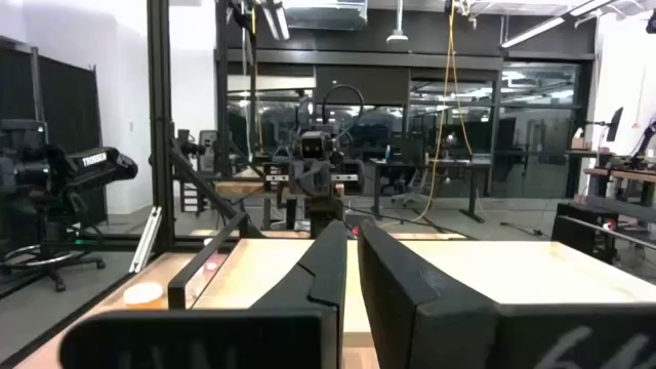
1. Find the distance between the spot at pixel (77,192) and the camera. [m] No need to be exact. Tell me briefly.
Maybe 0.8 metres.
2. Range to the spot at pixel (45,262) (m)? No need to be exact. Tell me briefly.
2.5 metres.
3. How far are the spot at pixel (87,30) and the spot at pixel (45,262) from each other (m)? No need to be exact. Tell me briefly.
2.6 metres or so.
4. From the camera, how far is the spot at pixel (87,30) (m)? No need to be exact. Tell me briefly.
Somewhere near 3.6 metres.
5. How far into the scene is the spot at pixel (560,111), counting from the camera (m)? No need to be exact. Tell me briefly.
4.9 metres or so.
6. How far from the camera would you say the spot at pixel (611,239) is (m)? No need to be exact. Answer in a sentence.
I'd estimate 3.0 metres.
